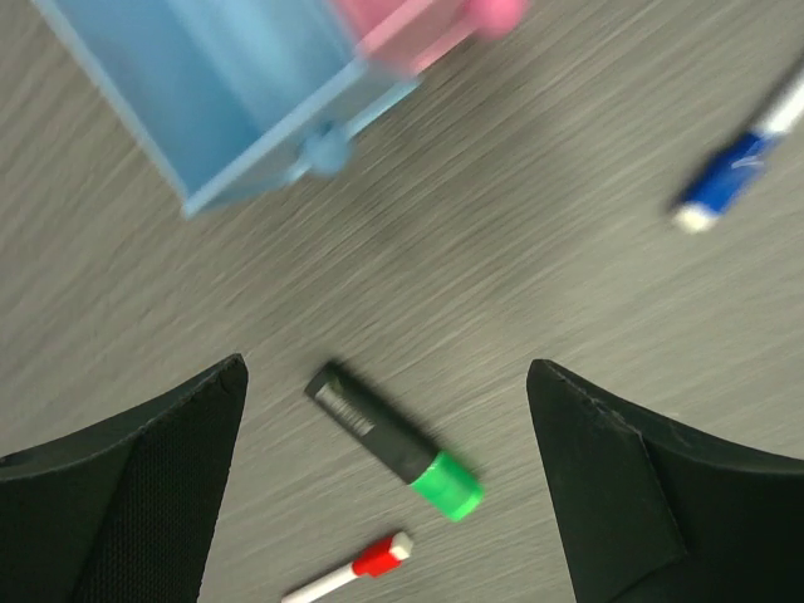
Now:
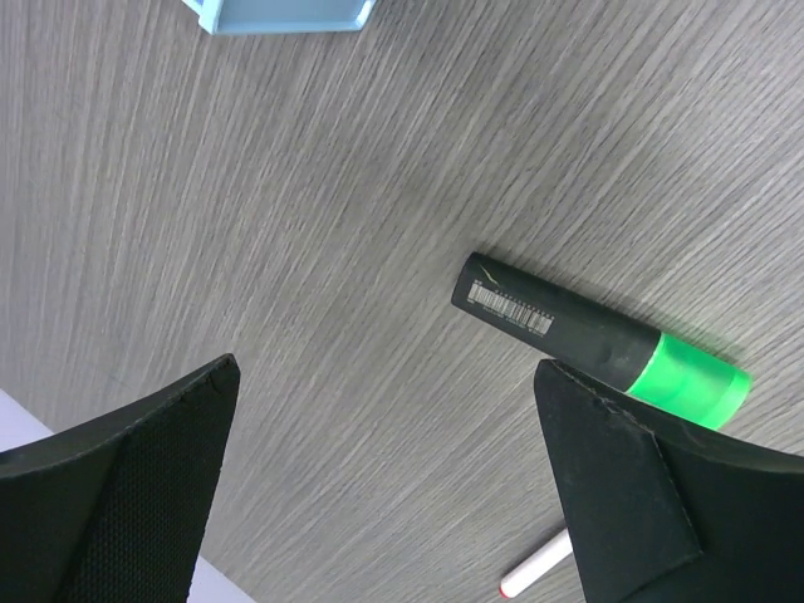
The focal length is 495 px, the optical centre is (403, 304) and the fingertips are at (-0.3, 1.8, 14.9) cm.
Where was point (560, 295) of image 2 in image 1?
[382, 410]
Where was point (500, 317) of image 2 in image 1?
[337, 413]
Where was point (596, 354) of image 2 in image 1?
[395, 456]
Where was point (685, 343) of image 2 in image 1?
[453, 460]
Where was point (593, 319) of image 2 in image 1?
[399, 433]
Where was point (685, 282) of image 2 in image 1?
[463, 422]
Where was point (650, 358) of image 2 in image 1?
[428, 466]
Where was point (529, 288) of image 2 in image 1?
[362, 400]
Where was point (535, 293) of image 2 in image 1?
[366, 404]
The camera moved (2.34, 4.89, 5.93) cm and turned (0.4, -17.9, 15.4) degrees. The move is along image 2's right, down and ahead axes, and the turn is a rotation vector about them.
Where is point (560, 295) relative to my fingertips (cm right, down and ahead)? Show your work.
In image 1: (382, 410)
Lens distortion: small
With the camera's turn undone = (382, 410) rotated by (-0.4, 17.9, -15.4) degrees = (570, 399)
Shift in y = 399 - 295 = 104 px
Pixels from centre = 399 - 304 = 95 px
Depth = (focal length × move down - pixels from centre × move ahead) / shift = (495 × 4.89 - 95 × 5.93) / 104 = (2420.55 - 563.35) / 104 = 1857.2 / 104 = 17.9 cm
Right of the camera = (x - centre x) × depth / focal length = (560 - 403) × 17.9 / 495 = 5.7 cm
Down from the camera = (y - centre y) × depth / focal length = (295 - 304) × 17.9 / 495 = -0.3 cm
From the fingertips = (right, down, depth) - fingertips = (5.7, -0.3, 17.9) - (-0.3, 1.8, 14.9) = (6.0, -2.1, 3.0) cm
Between the fingers? no
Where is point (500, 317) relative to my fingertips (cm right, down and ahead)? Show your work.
In image 1: (337, 413)
Lens distortion: small
With the camera's turn undone = (337, 413) rotated by (-0.4, 17.9, -15.4) degrees = (524, 411)
Shift in y = 411 - 317 = 94 px
Pixels from centre = 411 - 304 = 107 px
Depth = (focal length × move down - pixels from centre × move ahead) / shift = (495 × 4.89 - 107 × 5.93) / 94 = (2420.55 - 634.51) / 94 = 1786.04 / 94 = 19.0 cm
Right of the camera = (x - centre x) × depth / focal length = (500 - 403) × 19.0 / 495 = 3.7 cm
Down from the camera = (y - centre y) × depth / focal length = (317 - 304) × 19.0 / 495 = 0.5 cm
From the fingertips = (right, down, depth) - fingertips = (3.7, 0.5, 19.0) - (-0.3, 1.8, 14.9) = (4.0, -1.3, 4.1) cm
Between the fingers? no
